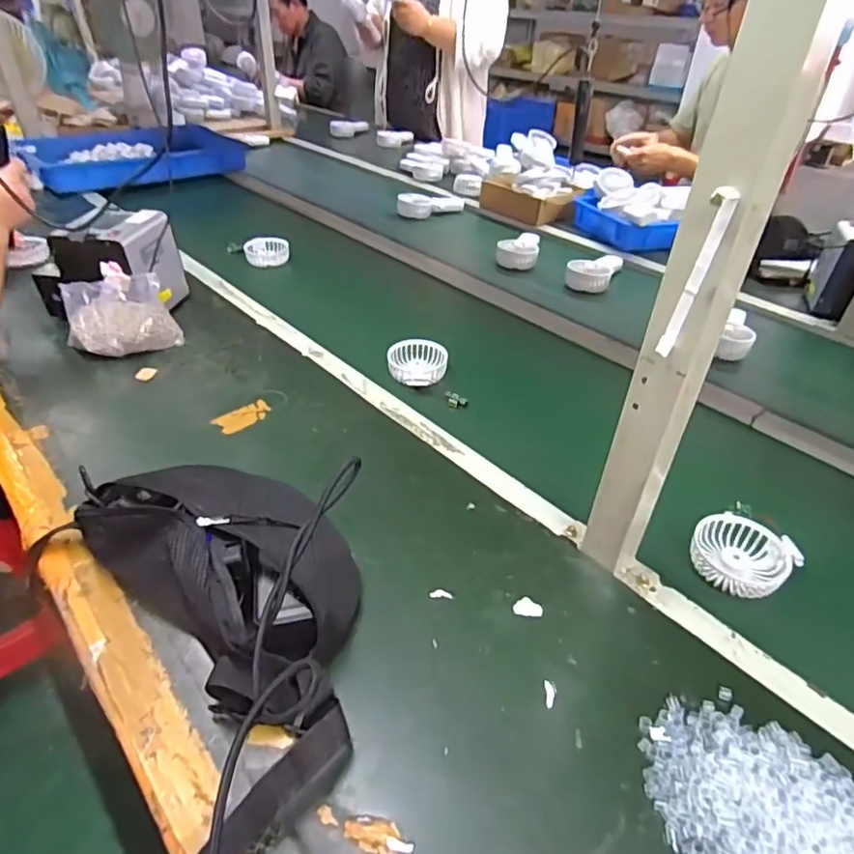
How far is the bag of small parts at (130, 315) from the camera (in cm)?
83.7
